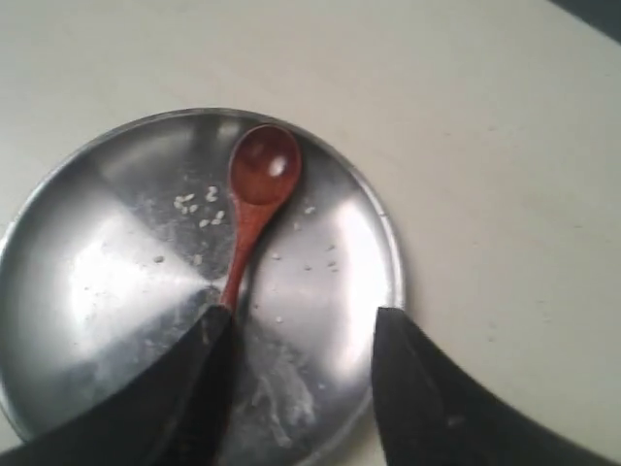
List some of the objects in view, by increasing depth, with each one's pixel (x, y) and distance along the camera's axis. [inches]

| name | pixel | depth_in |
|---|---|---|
| round metal plate | [107, 264] | 9.7 |
| red wooden spoon | [266, 162] | 10.7 |

